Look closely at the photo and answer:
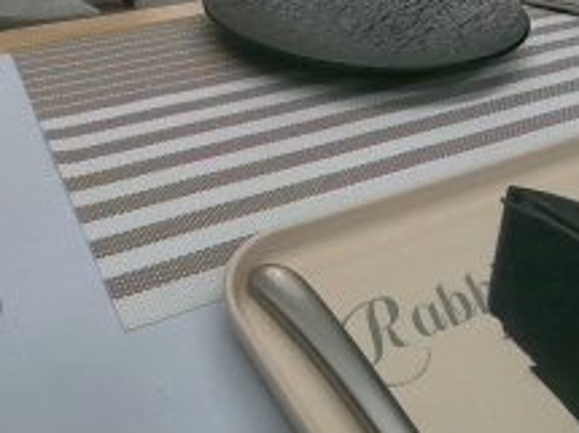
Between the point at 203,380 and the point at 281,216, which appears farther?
the point at 281,216

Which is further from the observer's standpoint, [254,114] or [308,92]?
[308,92]

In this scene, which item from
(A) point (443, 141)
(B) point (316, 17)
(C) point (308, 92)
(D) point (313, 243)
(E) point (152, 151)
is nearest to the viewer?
(D) point (313, 243)

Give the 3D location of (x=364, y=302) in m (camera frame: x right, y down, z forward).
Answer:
(0.025, 0.029, 0.212)

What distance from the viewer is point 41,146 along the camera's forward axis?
27.0cm

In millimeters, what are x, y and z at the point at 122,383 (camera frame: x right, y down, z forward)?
(-51, 51, 177)

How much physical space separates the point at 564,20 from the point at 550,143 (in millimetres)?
214

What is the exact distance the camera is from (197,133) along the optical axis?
29.1cm

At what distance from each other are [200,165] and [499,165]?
0.13 metres

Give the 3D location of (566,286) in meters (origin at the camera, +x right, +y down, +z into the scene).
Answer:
(0.038, 0.009, 0.090)

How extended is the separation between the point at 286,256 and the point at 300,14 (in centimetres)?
23.7

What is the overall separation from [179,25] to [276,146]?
17.0 cm

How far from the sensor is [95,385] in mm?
174

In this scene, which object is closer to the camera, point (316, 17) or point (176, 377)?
point (176, 377)

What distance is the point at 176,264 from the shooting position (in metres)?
0.22

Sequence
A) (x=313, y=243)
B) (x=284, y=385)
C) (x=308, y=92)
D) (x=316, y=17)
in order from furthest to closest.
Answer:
(x=316, y=17) > (x=308, y=92) > (x=313, y=243) > (x=284, y=385)

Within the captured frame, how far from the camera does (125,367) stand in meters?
0.18

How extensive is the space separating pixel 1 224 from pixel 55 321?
60 mm

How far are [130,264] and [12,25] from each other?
1771 millimetres

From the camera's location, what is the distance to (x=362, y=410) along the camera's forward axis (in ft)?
0.57

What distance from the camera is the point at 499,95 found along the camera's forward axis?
0.35m

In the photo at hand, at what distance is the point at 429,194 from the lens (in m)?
0.26

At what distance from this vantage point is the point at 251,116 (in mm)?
308
